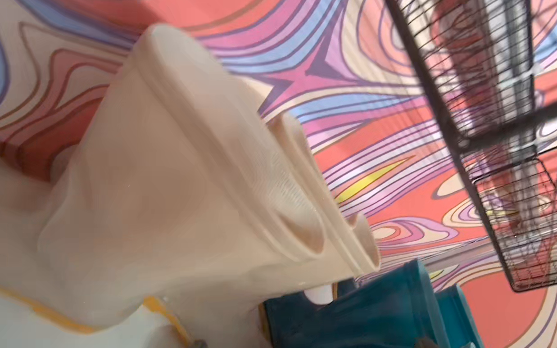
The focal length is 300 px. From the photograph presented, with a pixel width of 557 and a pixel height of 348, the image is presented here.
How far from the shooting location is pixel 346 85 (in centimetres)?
31.8

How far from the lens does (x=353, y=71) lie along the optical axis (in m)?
0.305

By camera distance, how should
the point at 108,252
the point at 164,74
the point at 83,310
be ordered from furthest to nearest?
the point at 83,310, the point at 108,252, the point at 164,74

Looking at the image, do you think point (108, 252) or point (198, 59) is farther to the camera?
point (108, 252)

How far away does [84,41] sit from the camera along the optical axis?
0.844 ft

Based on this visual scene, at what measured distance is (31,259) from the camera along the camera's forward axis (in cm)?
26.2

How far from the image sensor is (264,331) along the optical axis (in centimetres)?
46.1

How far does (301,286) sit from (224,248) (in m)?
0.128

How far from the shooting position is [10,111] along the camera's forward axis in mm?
296

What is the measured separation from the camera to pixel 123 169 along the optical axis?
0.203 meters

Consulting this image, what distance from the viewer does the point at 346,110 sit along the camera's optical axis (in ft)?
1.133

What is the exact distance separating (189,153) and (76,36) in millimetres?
155

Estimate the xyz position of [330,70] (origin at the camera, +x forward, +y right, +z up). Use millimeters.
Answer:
(302, 54, 97)

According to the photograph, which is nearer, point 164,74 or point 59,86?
point 164,74

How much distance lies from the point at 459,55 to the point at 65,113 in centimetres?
38.6

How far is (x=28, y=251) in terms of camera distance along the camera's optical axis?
261mm

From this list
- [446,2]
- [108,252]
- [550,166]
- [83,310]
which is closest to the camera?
[108,252]

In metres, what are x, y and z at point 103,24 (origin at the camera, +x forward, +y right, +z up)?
(0.248, -0.129, 0.105)

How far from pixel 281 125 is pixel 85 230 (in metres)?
0.157

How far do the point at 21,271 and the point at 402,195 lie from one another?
49.9 centimetres

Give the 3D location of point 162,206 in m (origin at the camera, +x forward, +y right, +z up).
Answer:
(0.198, -0.071, -0.020)

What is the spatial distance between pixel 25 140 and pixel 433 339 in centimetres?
45.7

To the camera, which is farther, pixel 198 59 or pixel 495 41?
pixel 495 41
